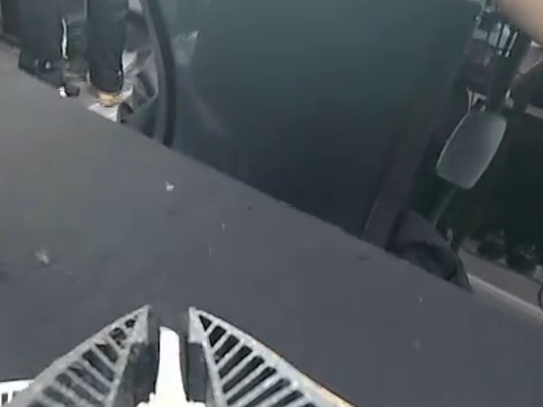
- Is the separation between the point at (166,241) and the camera under 100 cm?
= Yes
- When you look at this photo, can you tell me which of the two, the point at (347,168) or the point at (300,343), is positioned farther away from the camera that took it?
= point at (347,168)
- Work out how far the black office chair at (322,96) is from the camera's viewpoint. Answer in centimeters. Number only.
= 77.8
- Distance from the black office chair at (322,96) to the point at (166,241) in centimeters? Number only.
= 37.0
- Give the depth of the point at (382,132) relative to the camera. Answer in centimeters. Number only.
= 77.1
- Compare the depth of the point at (343,50) and the point at (13,377). Which is farther?
= point at (343,50)
